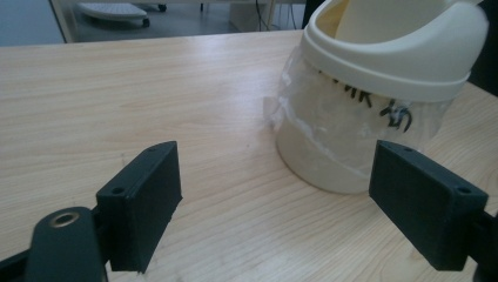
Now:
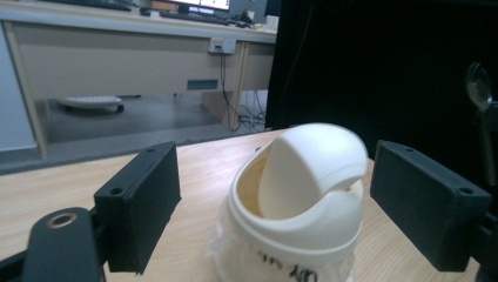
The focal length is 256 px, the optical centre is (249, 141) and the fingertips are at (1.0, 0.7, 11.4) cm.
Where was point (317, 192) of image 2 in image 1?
[440, 2]
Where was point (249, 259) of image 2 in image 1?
[331, 100]
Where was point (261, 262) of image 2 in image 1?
[347, 100]
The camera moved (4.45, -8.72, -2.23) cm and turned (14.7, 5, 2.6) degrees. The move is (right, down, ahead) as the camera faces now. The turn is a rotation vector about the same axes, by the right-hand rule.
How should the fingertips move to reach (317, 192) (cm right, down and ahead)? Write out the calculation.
Same point in image 1: (440, 2)
Lens distortion: small
Corrected for the turn = (440, 2) rotated by (-14.7, -5, -2.6) degrees = (387, 76)
Parallax in y = 76 − 192 = -116 px
Pixels from centre = 76 − 141 = -65 px
Depth = (focal length × move down − pixels from centre × move ahead) ÷ parallax = (256 × (-8.72) − (-65) × (-2.23)) ÷ (-116) = (-2232.32 − 144.95) ÷ (-116) = -2377.27 ÷ (-116) = 20.5 cm
Right of the camera = (x − centre x) × depth ÷ focal length = (317 − 249) × 20.5 ÷ 256 = 5.4 cm
Down from the camera = (y − centre y) × depth ÷ focal length = (192 − 141) × 20.5 ÷ 256 = 4.1 cm
Offset = (right, down, depth) − fingertips = (5.4, 4.1, 20.5) − (1.0, 0.7, 11.4) = (4.4, 3.4, 9.1) cm
If I closed now, would that point be between the fingertips? no
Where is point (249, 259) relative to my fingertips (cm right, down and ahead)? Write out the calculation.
Same point in image 1: (331, 100)
Lens distortion: small
Corrected for the turn = (331, 100) rotated by (-14.7, -5, -2.6) degrees = (306, 163)
Parallax in y = 163 − 259 = -96 px
Pixels from centre = 163 − 141 = 22 px
Depth = (focal length × move down − pixels from centre × move ahead) ÷ parallax = (256 × (-8.72) − 22 × (-2.23)) ÷ (-96) = (-2232.32 − (-49.06)) ÷ (-96) = -2183.26 ÷ (-96) = 22.7 cm
Right of the camera = (x − centre x) × depth ÷ focal length = (249 − 249) × 22.7 ÷ 256 = 0.0 cm
Down from the camera = (y − centre y) × depth ÷ focal length = (259 − 141) × 22.7 ÷ 256 = 10.5 cm
Offset = (right, down, depth) − fingertips = (0.0, 10.5, 22.7) − (1.0, 0.7, 11.4) = (-1.0, 9.8, 11.3) cm
If I closed now, would that point be between the fingertips? no
